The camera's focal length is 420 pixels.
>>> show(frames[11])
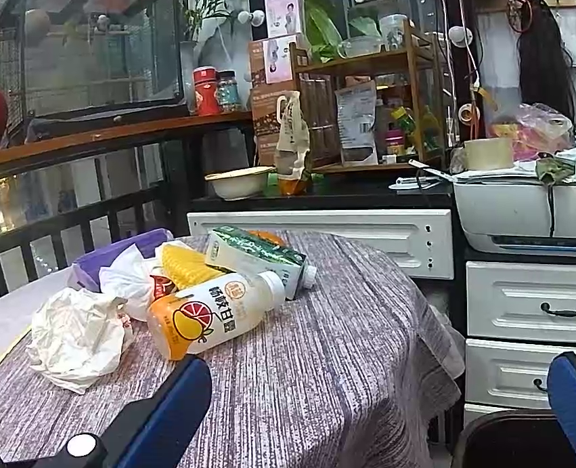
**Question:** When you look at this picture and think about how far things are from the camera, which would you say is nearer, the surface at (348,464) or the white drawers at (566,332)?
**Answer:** the surface at (348,464)

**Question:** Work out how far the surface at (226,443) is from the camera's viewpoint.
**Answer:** about 26.0 cm

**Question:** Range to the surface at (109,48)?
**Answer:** about 142.5 cm

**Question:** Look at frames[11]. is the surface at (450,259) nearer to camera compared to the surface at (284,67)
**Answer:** yes

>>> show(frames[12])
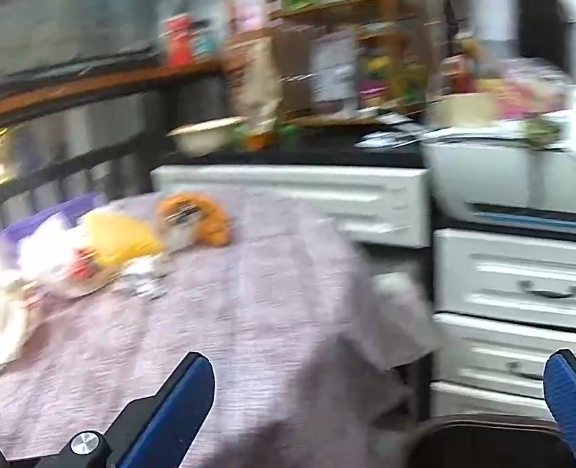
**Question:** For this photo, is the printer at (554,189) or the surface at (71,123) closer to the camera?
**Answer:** the printer at (554,189)

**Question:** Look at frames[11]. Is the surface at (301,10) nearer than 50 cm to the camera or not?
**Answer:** no

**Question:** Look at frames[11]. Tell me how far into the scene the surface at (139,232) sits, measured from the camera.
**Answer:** about 179.4 cm

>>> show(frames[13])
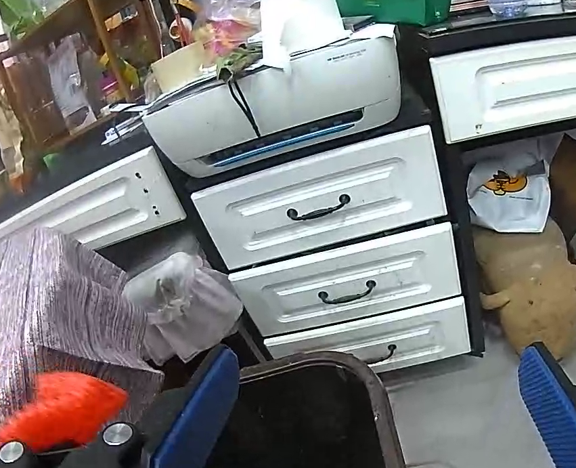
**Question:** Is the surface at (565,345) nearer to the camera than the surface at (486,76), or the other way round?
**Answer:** the surface at (486,76)

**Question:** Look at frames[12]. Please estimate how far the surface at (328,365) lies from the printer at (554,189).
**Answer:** about 46.7 cm

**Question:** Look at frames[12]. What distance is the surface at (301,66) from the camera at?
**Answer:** about 108.4 cm

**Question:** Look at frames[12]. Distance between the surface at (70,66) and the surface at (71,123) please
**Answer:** about 58.9 cm

